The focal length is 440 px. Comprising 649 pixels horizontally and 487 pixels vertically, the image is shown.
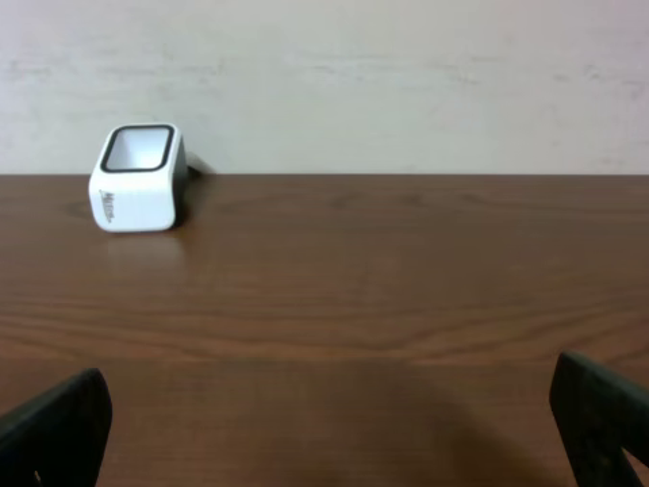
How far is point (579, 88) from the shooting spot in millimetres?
544

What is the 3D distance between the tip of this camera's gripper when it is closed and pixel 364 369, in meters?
0.23

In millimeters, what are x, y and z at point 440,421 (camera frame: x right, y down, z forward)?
(73, 112, 276)

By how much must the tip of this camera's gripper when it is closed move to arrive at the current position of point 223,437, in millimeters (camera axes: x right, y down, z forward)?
(-60, 84, 171)

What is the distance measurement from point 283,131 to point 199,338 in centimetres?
33.1

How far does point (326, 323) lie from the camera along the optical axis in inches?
13.84

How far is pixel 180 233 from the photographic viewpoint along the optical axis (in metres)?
0.47

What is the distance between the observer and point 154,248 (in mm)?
449

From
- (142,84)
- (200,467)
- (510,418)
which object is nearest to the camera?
(200,467)

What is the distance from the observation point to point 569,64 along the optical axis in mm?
530

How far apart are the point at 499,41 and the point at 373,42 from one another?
0.15 m

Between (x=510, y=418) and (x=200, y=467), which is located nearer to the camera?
(x=200, y=467)

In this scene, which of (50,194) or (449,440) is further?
(50,194)

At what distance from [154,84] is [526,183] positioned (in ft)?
1.64

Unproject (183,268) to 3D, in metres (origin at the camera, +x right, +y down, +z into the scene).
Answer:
(-0.135, 0.024, 0.417)

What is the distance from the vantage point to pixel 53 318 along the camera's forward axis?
1.174 feet

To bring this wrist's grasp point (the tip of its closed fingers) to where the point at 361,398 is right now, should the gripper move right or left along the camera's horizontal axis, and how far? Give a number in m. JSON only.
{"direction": "right", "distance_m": 0.026}

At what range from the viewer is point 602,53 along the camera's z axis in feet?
1.72

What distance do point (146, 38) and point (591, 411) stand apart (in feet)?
1.92

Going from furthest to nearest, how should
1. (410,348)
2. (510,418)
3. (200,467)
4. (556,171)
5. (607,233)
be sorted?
(556,171) > (607,233) > (410,348) > (510,418) > (200,467)

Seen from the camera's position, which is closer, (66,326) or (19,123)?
(66,326)

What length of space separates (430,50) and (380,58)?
0.06 meters

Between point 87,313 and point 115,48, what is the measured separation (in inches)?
13.60

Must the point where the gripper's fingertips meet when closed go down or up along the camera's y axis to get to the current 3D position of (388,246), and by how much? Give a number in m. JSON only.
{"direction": "up", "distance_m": 0.031}

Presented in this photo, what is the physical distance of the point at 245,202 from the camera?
0.54m

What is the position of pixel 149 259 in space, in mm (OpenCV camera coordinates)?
(-173, 15, 431)

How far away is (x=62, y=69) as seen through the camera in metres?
0.54
